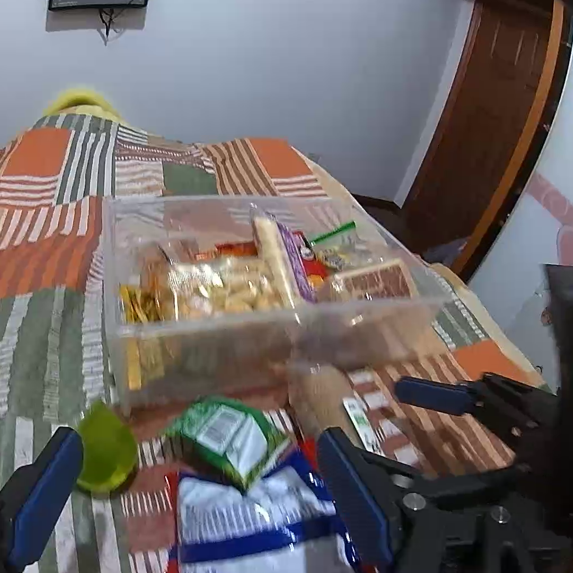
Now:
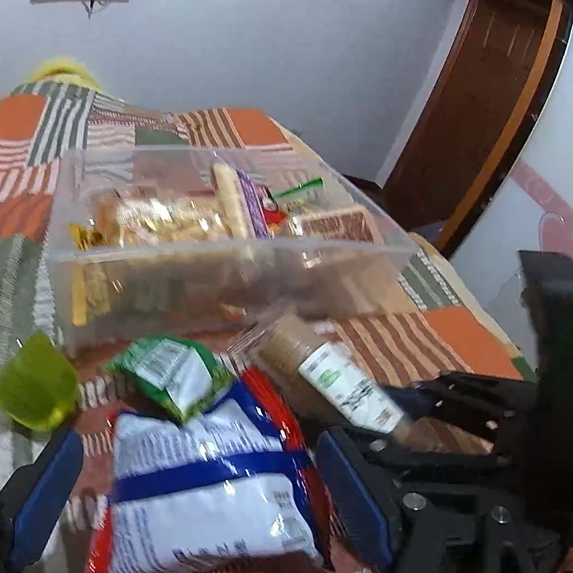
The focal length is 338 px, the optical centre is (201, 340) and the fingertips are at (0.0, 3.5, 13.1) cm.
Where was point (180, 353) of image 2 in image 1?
[238, 420]
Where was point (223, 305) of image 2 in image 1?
[268, 364]
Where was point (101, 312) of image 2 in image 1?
[155, 376]
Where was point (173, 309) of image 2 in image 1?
[222, 369]
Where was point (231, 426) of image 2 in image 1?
[289, 490]
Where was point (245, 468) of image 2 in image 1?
[307, 534]
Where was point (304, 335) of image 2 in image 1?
[345, 389]
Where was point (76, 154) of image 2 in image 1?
[111, 203]
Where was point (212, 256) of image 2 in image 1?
[263, 322]
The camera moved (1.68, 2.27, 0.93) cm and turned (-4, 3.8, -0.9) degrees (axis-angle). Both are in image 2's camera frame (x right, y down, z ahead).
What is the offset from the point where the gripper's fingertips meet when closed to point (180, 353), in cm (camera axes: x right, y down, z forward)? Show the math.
In image 1: (238, 420)
Lens distortion: small
Without the rotation = (238, 420) rotated by (4, -3.8, 0.9) degrees = (214, 395)
Disparity in y = 395 - 353 = 42 px
Pixels from centre = 395 - 340 = 55 px
Depth = (focal length * move down - pixels from centre * move ahead) / disparity = (338 * 2.27 - 55 * 0.93) / 42 = (767.26 - 51.15) / 42 = 716.11 / 42 = 17.1 cm
Right of the camera = (x - centre x) * depth / focal length = (180 - 201) * 17.1 / 338 = -1.1 cm
Down from the camera = (y - centre y) * depth / focal length = (353 - 340) * 17.1 / 338 = 0.7 cm
From the fingertips = (right, down, depth) - fingertips = (-1.1, 0.7, 17.1) - (0.0, 3.5, 13.1) = (-1.1, -2.8, 4.0) cm
Would the fingertips close on that exact spot? no
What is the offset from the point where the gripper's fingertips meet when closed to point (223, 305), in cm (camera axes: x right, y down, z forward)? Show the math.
In image 1: (268, 364)
Lens distortion: small
Without the rotation = (268, 364) rotated by (4, -3.8, 0.9) degrees = (245, 341)
Disparity in y = 341 - 305 = 36 px
Pixels from centre = 341 - 340 = 1 px
Depth = (focal length * move down - pixels from centre * move ahead) / disparity = (338 * 2.27 - 1 * 0.93) / 36 = (767.26 - 0.93) / 36 = 766.33 / 36 = 21.3 cm
Right of the camera = (x - centre x) * depth / focal length = (223 - 201) * 21.3 / 338 = 1.4 cm
Down from the camera = (y - centre y) * depth / focal length = (305 - 340) * 21.3 / 338 = -2.2 cm
From the fingertips = (right, down, depth) - fingertips = (1.4, -2.2, 21.3) - (0.0, 3.5, 13.1) = (1.4, -5.7, 8.2) cm
Would the fingertips close on that exact spot? no
